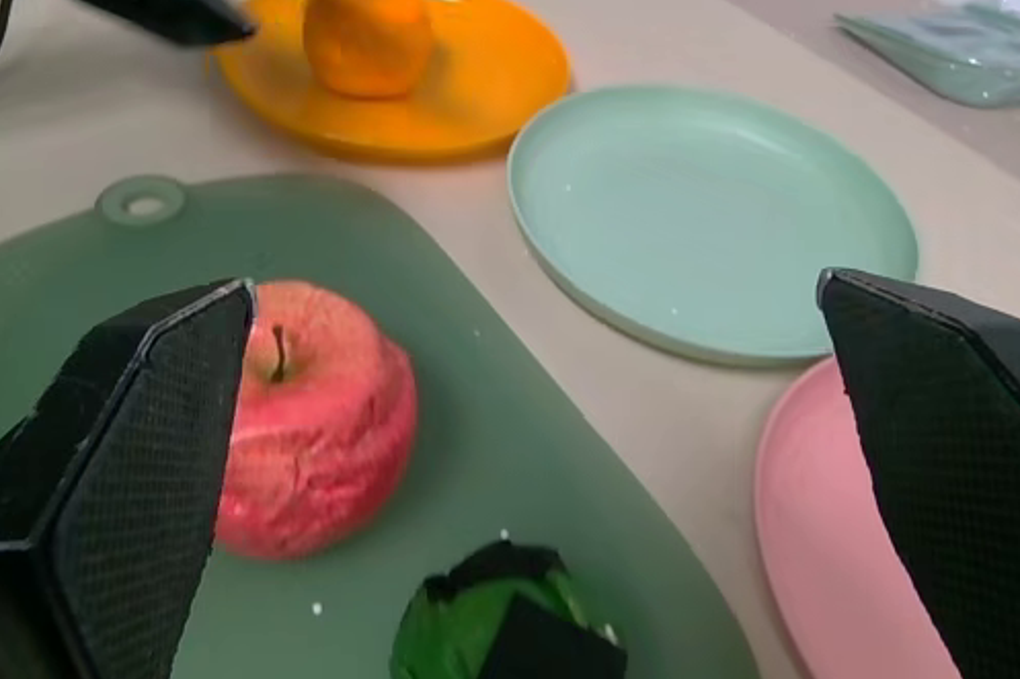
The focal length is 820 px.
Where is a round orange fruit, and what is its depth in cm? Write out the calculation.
Location: (370, 35)
Endpoints: (304, 37), (434, 37)
Apparent size = 434 − 304 = 130 px
Physical size ≈ 7.0 cm
Depth = focal length × physical size ÷ apparent size = 820 × 7.0 ÷ 130 = 44.2 cm
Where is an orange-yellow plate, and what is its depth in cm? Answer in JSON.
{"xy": [495, 68], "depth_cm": 48.5}
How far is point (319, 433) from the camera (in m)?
0.216
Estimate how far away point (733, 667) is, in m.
0.244
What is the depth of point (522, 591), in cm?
20.4
